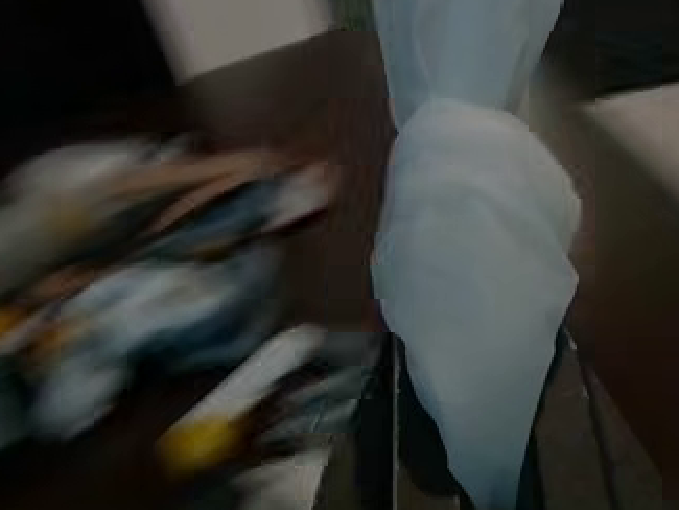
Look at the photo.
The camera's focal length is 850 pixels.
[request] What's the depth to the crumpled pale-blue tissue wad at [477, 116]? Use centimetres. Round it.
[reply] Close to 9 centimetres.
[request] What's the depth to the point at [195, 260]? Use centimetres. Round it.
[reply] Close to 49 centimetres.
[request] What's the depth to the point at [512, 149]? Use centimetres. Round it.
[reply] Close to 9 centimetres.
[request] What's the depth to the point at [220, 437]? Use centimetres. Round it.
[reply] Close to 35 centimetres.
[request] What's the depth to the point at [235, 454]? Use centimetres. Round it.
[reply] Close to 34 centimetres.
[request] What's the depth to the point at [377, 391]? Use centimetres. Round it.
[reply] Close to 9 centimetres.
